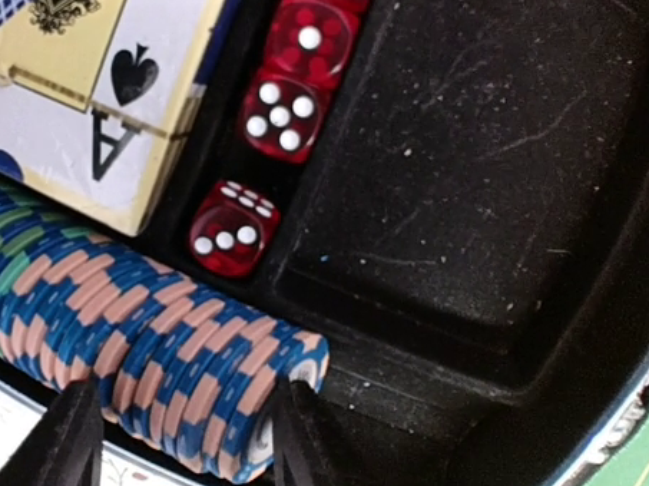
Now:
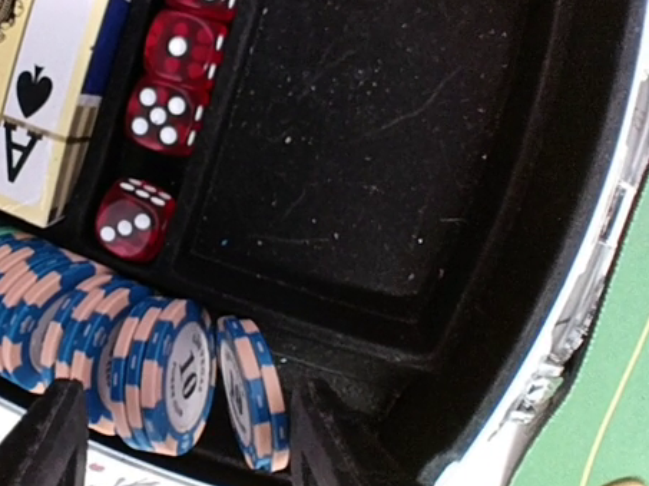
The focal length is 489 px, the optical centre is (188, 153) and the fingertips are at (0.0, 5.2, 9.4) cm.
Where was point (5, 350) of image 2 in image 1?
[75, 371]
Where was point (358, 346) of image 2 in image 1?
[449, 376]
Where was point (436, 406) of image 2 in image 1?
[521, 443]
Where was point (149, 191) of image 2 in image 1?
[251, 198]
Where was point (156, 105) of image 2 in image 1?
[279, 104]
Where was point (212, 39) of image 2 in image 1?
[350, 34]
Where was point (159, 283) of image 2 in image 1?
[256, 302]
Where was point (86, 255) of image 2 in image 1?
[173, 266]
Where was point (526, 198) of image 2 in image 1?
[640, 239]
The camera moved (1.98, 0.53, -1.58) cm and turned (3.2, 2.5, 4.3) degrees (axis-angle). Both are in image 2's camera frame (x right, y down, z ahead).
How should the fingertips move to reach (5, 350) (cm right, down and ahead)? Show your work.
Same point in image 1: (75, 371)
Lens distortion: significant, but it mostly cancels in the depth
With the camera's turn undone = (75, 371) rotated by (-3.2, -2.5, -4.3) degrees = (67, 416)
Parallax in y = 416 - 350 = 66 px
Pixels from centre = 416 - 153 = 263 px
Depth = (focal length * move down - pixels from centre * move ahead) / parallax = (489 * 0.53 - 263 * (-1.58)) / 66 = (259.17 - (-415.54)) / 66 = 674.71 / 66 = 10.2 cm
Right of the camera ~ -4.3 cm
Down from the camera ~ 4.6 cm
From the fingertips = (right, down, depth) - fingertips = (-4.3, 4.6, 10.2) - (0.0, 5.2, 9.4) = (-4.3, -0.6, 0.8) cm
If I closed now, would that point be between the fingertips? maybe
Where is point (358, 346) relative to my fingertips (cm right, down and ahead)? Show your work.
Same point in image 1: (449, 376)
Lens distortion: too large to triangulate
Depth by eye ~ 10.8 cm
Right of the camera ~ 4.2 cm
Down from the camera ~ 4.7 cm
From the fingertips = (right, down, depth) - fingertips = (4.2, 4.7, 10.8) - (0.0, 5.2, 9.4) = (4.2, -0.5, 1.4) cm
If I closed now, would that point be between the fingertips? no
